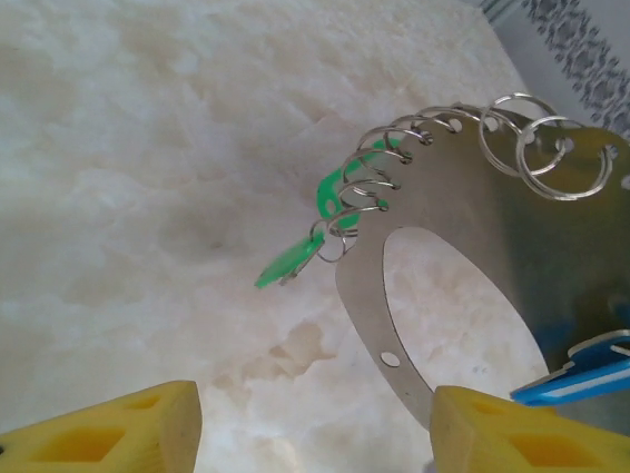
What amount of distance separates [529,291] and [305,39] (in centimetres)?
33.5

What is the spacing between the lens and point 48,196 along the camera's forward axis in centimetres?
20.9

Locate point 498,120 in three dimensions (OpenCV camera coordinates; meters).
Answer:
(0.049, -0.031, 0.117)

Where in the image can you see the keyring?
(488, 143)

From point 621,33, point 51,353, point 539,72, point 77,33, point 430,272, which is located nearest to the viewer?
point 51,353

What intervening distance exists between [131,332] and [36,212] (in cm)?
7.2

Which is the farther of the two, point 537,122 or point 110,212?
point 110,212

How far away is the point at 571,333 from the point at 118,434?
0.128m

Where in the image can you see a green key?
(285, 266)

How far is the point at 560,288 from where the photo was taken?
0.130 meters

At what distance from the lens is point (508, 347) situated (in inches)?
14.41

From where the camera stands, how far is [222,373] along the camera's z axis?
21.9 centimetres

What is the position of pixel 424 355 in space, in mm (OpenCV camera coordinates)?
(77, 84, 306)

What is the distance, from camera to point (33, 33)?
24.3 cm

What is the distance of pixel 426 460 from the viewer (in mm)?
267

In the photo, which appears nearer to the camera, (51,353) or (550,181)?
(550,181)

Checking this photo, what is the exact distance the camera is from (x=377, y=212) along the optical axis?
0.146 meters

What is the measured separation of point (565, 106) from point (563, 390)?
740mm

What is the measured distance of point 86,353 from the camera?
188mm
